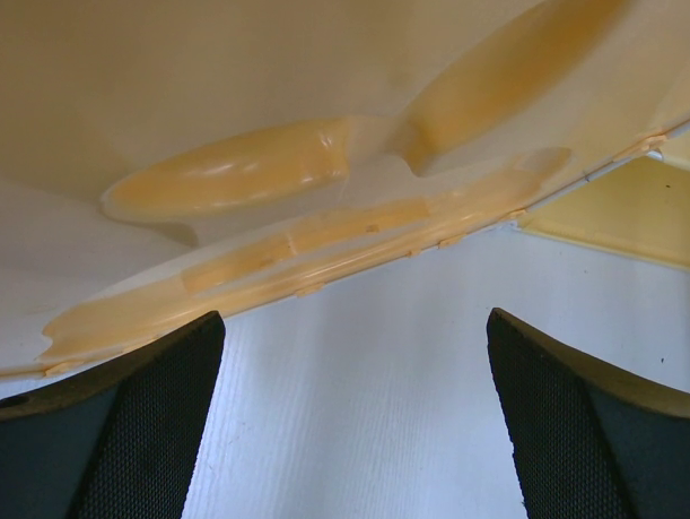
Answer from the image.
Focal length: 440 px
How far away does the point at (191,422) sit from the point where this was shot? Its depth is about 124 millimeters.
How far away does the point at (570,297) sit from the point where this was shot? Its depth is about 397 millimeters.
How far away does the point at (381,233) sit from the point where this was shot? Its depth is about 276 millimeters.
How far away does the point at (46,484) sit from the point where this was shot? Its depth is about 72 millimeters.
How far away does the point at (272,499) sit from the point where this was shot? Its depth is about 327 millimeters.
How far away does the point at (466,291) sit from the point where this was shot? Its depth is about 382 millimeters.
